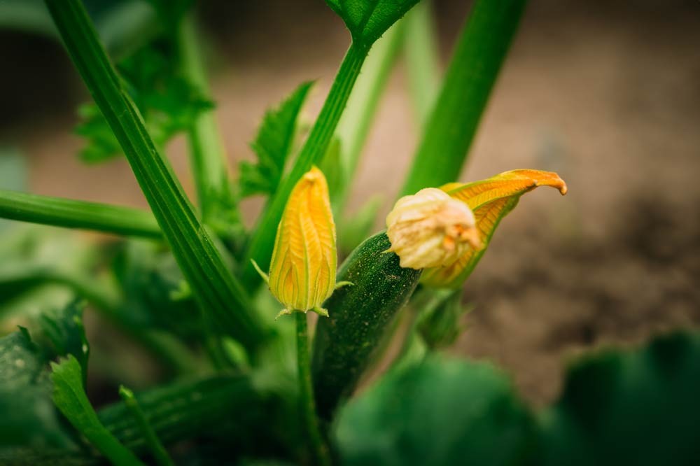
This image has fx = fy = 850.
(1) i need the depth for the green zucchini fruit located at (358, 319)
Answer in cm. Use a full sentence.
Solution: From where the picture was taken, the green zucchini fruit located at (358, 319) is about 48.2 cm away.
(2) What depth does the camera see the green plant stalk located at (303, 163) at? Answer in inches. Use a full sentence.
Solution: Seen from the camera, the green plant stalk located at (303, 163) lies at a depth of 19.0 in.
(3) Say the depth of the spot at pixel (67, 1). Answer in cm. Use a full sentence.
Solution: The distance from the camera to the spot at pixel (67, 1) is 42.6 cm.
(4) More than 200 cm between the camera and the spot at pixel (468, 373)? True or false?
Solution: false
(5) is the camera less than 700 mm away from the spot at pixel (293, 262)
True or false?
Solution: true
